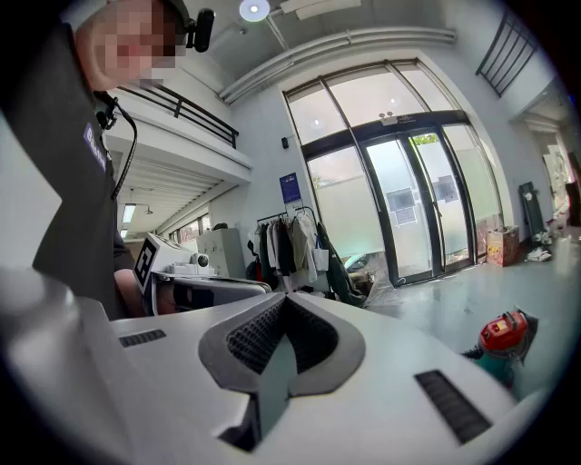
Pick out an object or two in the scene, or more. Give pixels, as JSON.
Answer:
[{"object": "vacuum cleaner", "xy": [501, 345]}]

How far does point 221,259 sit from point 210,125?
252.6cm

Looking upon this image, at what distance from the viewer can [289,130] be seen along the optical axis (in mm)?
2172

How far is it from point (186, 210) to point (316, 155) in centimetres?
369.6

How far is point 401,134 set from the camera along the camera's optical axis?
5.414ft

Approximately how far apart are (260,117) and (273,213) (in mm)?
2140

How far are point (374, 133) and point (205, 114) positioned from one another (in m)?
3.027

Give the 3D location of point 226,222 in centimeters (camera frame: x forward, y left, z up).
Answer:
(281.0, 130.5, 14.0)

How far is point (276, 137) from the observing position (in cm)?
227.4

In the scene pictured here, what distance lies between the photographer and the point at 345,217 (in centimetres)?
218.4

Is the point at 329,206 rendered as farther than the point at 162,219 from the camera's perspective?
No

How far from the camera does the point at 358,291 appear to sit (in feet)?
5.937

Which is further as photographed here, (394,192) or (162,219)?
(162,219)

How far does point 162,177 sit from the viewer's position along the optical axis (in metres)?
1.878

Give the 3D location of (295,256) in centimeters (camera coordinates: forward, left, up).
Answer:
(162.8, -9.7, -33.6)

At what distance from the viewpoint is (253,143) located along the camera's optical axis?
2.499 meters

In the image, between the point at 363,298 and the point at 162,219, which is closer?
the point at 363,298

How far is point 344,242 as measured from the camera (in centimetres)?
219.6
